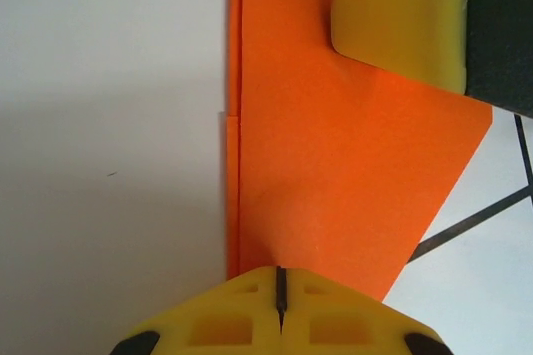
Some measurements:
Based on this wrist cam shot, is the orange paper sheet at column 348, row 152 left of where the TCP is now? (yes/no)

no

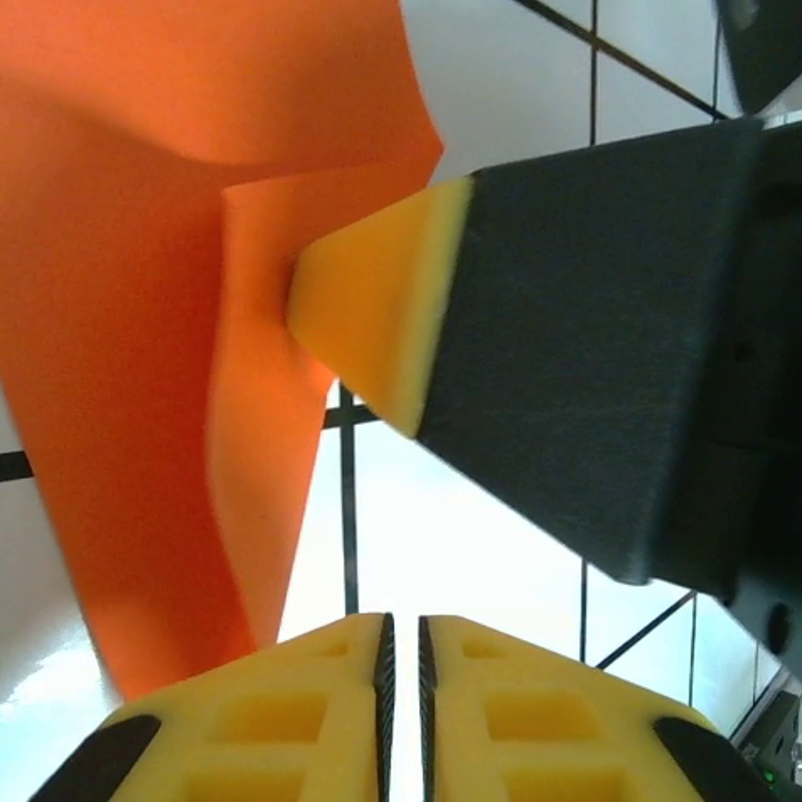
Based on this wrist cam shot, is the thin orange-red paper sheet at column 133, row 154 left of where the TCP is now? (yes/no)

yes

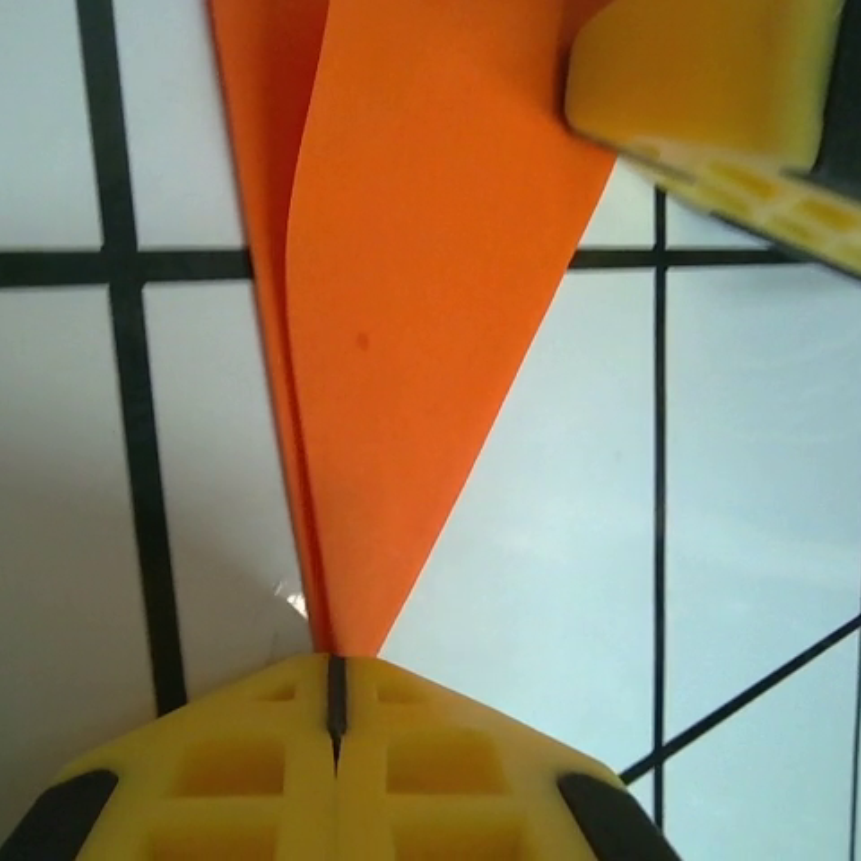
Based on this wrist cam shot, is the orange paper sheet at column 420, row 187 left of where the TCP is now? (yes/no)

no

